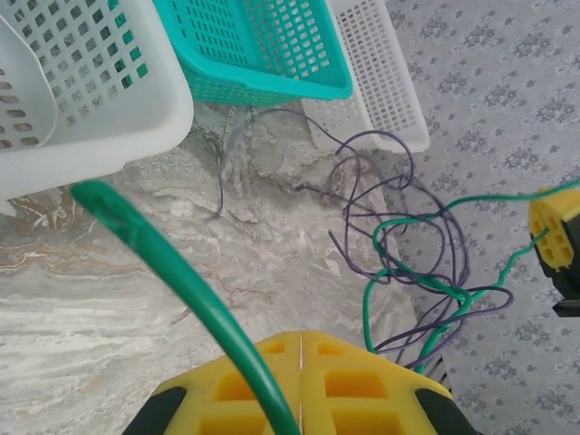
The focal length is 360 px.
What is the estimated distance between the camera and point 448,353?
2.235ft

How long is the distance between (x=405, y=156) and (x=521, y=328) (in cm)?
37.3

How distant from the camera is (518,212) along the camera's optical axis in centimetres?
60.2

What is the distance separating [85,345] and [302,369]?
0.713 feet

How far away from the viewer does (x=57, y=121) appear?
237mm

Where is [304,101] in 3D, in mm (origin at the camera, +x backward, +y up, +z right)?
(-511, 168, 15)

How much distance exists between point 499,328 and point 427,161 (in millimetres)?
330

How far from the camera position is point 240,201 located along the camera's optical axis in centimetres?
37.5

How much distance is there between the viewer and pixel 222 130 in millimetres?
383

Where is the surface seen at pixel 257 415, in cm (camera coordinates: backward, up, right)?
(-5.8, -3.3, -0.6)

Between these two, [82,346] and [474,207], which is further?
[474,207]

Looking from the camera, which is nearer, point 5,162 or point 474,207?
point 5,162

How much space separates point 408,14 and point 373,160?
30.4 cm

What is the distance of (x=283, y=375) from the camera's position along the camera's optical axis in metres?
0.068

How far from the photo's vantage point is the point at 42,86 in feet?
0.767

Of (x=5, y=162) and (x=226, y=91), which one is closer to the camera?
(x=5, y=162)

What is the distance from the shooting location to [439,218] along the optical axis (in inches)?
26.78

